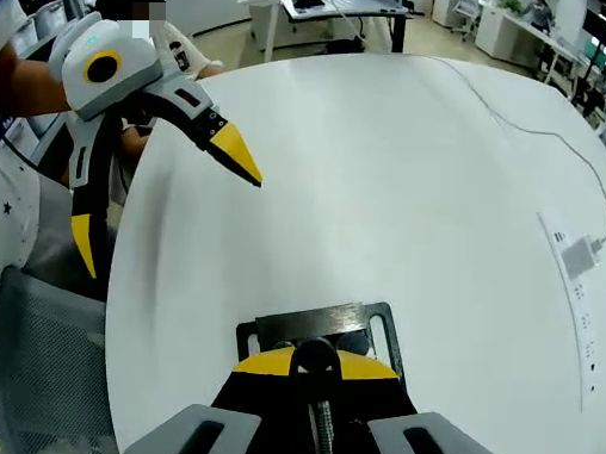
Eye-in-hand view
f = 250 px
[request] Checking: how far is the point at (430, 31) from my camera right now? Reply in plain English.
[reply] Estimated at 223.3 centimetres.
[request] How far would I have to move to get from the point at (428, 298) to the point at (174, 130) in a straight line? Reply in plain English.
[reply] approx 43.3 centimetres
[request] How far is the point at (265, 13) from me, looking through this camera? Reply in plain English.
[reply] 180.4 centimetres from the camera.
